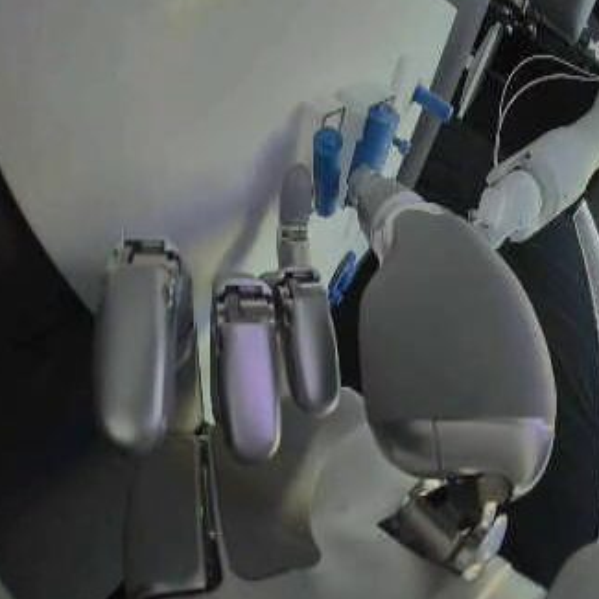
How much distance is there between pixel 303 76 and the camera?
93mm

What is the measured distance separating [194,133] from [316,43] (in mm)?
65

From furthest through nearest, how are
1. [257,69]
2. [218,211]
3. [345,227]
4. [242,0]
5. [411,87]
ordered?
[345,227]
[411,87]
[218,211]
[257,69]
[242,0]

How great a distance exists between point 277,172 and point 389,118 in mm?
73

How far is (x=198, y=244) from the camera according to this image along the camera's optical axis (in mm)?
104

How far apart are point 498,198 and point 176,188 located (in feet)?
1.268

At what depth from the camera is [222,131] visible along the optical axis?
0.264 feet

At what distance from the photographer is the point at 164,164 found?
7.1 cm

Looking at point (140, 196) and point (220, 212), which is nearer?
point (140, 196)

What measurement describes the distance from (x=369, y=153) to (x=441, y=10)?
188 mm

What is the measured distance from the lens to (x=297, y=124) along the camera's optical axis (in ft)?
0.360

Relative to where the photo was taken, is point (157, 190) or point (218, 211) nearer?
point (157, 190)

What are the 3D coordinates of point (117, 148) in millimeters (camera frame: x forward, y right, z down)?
(54, -53, -31)

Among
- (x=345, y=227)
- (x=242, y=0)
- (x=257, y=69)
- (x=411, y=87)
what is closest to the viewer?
(x=242, y=0)

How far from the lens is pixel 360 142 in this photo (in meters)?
0.134

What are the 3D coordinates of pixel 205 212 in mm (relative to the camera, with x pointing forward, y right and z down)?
(97, -40, -28)

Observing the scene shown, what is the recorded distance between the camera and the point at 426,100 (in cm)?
19.0

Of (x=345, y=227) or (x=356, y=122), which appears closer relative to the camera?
(x=356, y=122)

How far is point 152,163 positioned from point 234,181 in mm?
40

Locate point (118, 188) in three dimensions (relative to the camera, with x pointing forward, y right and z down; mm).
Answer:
(62, -56, -24)

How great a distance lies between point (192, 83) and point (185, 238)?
0.049 meters

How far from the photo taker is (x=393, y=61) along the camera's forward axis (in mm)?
140

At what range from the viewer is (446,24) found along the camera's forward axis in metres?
0.177
